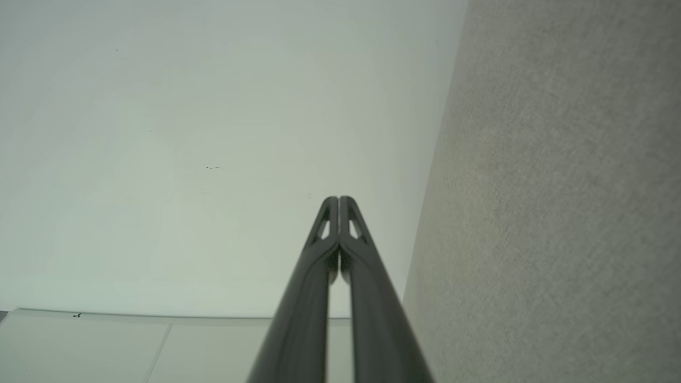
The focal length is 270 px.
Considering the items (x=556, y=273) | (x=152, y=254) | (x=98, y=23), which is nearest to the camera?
(x=556, y=273)

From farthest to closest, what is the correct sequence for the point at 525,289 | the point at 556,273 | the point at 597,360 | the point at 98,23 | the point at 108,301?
the point at 108,301
the point at 98,23
the point at 525,289
the point at 556,273
the point at 597,360

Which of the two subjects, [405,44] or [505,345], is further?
[405,44]

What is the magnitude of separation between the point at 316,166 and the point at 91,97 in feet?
1.798

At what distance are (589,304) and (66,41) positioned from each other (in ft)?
2.924

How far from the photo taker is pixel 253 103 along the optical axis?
0.596m

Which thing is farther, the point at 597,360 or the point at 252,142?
the point at 252,142

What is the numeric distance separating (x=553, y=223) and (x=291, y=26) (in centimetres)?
53.4

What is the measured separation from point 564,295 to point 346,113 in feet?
1.703

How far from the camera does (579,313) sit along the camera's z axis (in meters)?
0.155

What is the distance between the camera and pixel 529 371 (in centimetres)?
19.5

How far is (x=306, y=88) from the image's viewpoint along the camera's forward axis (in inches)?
22.67

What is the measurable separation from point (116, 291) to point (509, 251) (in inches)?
53.16

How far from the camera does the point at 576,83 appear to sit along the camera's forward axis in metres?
0.156

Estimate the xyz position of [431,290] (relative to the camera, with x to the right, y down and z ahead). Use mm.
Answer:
(137, 148, 398)

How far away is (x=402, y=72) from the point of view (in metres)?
0.553

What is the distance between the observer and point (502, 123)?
228 millimetres

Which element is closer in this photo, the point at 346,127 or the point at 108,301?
the point at 346,127

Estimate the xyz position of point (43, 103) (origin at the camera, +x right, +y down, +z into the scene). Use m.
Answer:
(-0.710, -0.211, 0.581)

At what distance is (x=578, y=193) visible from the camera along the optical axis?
156 millimetres

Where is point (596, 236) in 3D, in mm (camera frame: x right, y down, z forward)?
(143, 25, 145)

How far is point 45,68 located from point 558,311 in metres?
0.948

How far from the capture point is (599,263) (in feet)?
0.470
